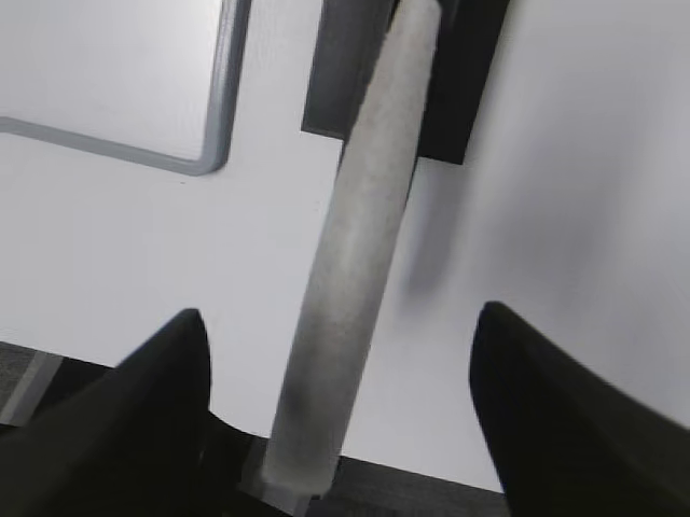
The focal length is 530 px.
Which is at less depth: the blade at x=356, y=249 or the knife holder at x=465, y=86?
blade
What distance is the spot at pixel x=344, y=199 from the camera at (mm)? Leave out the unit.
115
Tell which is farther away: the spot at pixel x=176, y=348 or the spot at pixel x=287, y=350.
spot at pixel x=287, y=350
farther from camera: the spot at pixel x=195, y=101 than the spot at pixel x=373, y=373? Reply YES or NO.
NO
